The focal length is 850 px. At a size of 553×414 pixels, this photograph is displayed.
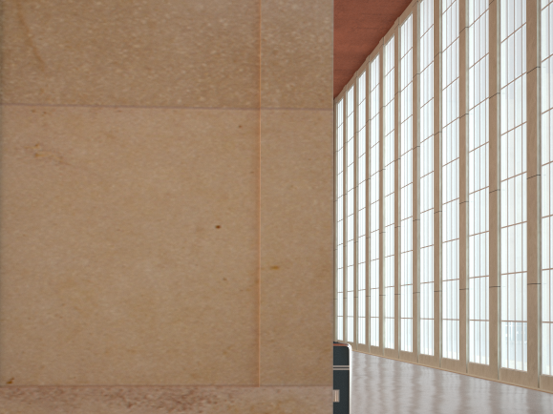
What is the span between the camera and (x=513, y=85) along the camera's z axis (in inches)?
1208

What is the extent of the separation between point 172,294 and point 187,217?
586mm

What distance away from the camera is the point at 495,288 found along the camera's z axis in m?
31.1

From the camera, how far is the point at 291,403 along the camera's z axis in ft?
20.2

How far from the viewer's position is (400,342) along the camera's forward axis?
43.5 m

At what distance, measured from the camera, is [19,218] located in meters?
6.11

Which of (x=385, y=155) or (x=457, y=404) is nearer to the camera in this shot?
(x=457, y=404)

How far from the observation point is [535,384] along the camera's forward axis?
27370 millimetres

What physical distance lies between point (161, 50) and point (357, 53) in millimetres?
46401

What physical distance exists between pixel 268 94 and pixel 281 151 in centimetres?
43

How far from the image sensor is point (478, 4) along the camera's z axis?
3449cm

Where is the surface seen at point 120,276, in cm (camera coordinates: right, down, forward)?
(-115, 51, 615)

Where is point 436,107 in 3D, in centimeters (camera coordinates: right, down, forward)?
(707, -435, 3865)

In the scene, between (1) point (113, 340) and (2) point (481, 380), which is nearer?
(1) point (113, 340)

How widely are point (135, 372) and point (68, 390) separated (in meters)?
0.50

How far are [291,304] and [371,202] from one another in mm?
44995

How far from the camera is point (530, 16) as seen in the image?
29.1 meters

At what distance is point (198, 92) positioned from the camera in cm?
640

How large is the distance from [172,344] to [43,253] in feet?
3.81

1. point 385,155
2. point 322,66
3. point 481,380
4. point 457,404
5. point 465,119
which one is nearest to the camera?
point 322,66

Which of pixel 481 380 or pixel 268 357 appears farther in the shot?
pixel 481 380

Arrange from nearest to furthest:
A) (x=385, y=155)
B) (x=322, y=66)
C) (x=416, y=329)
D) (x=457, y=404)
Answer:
(x=322, y=66) < (x=457, y=404) < (x=416, y=329) < (x=385, y=155)

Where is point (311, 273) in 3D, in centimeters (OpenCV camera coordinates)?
(26, 50, 631)
